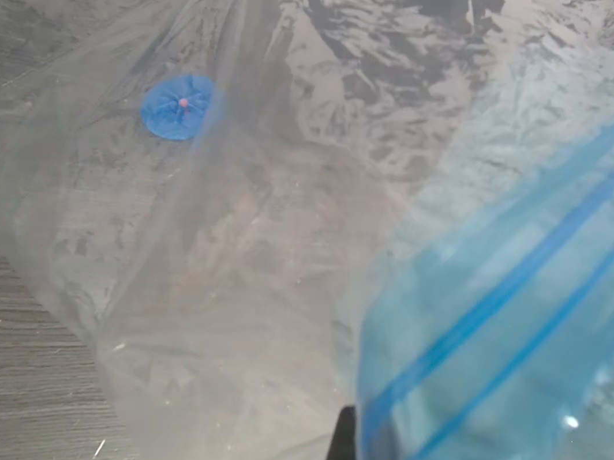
From where this photo was taken, how far away is point (x=79, y=229)? Reply in plain English.
Somewhere near 273 millimetres.
Find the distance between point (x=189, y=87) and the camera. Reply in plain English.
Maybe 293 millimetres.
What depth would a depth sensor at the camera report for point (x=89, y=37)? Reply in plain English.
Its depth is about 283 millimetres.
